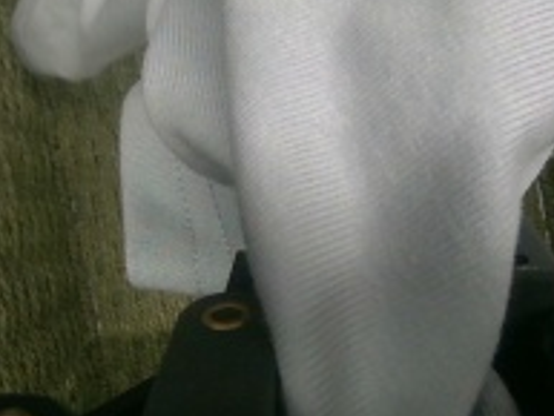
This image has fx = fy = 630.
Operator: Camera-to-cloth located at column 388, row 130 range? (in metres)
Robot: 0.072 m.
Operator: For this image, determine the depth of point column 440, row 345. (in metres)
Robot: 0.071 m.
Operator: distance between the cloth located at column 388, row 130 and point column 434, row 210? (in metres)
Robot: 0.011 m.
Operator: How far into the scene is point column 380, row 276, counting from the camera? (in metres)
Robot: 0.072 m.
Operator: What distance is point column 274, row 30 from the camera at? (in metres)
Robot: 0.076 m.
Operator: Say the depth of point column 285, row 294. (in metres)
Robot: 0.074 m.
